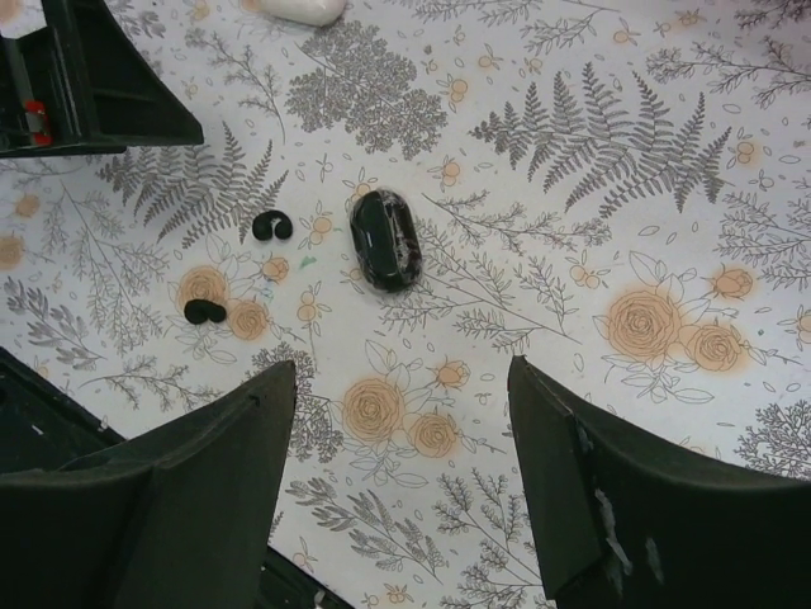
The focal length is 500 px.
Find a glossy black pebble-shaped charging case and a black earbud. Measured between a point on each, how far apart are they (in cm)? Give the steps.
Glossy black pebble-shaped charging case: at (384, 234), depth ≈ 30.4 cm
Black earbud: at (271, 222), depth ≈ 34.3 cm
Difference in the image plane ≈ 8.1 cm
Depth difference = 34.3 - 30.4 = 3.9 cm
Straight-line distance = √(difference in the image plane² + depth difference²) = √(8.1² + 3.9²) = 9.0 cm
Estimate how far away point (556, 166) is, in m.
0.317
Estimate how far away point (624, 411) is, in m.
0.289
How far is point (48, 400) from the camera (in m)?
0.363
